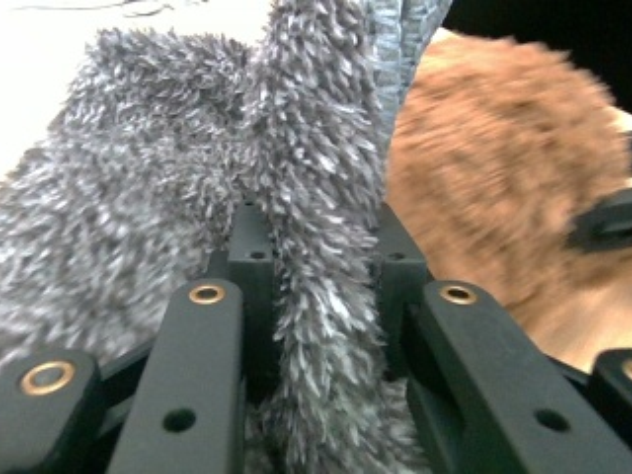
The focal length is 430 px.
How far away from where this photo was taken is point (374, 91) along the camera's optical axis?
0.09m

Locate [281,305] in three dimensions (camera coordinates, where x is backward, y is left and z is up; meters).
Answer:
(-0.083, 0.007, -0.013)

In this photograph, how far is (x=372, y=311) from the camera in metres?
0.08

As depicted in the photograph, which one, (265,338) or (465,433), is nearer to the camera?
(465,433)

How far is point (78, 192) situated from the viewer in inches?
4.44

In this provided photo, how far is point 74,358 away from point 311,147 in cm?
5.7

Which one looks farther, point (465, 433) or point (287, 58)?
point (287, 58)

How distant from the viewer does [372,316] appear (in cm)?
8.1

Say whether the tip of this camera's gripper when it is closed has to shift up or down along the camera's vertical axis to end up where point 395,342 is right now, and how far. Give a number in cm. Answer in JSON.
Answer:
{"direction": "down", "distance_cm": 2.5}

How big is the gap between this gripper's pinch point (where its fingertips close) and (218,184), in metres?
0.03

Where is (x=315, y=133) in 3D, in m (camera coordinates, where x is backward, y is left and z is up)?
(-0.089, 0.000, 0.021)

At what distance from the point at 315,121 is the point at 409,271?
36 millimetres

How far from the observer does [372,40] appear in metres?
0.09

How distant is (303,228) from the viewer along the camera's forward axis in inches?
3.33

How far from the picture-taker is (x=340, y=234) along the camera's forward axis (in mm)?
85

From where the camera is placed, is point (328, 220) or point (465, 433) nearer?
point (465, 433)

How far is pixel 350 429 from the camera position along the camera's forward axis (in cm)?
7.5

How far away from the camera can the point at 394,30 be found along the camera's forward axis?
0.317 ft

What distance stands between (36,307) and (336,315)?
0.07 metres

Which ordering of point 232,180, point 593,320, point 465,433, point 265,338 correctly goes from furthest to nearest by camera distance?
point 593,320
point 232,180
point 265,338
point 465,433

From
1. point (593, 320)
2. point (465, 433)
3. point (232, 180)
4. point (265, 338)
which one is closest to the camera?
point (465, 433)

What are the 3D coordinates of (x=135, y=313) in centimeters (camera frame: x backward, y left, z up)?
(-9.9, 4.3, -1.8)

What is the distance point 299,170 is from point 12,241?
0.07m

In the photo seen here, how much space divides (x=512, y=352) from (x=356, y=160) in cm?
4.6

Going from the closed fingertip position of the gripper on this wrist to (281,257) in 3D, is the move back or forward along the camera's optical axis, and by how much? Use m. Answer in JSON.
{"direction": "back", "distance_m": 0.022}

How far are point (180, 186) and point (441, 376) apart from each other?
0.275ft

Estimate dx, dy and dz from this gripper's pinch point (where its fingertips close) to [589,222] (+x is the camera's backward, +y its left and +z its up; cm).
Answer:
(-8.9, -12.3, 0.2)
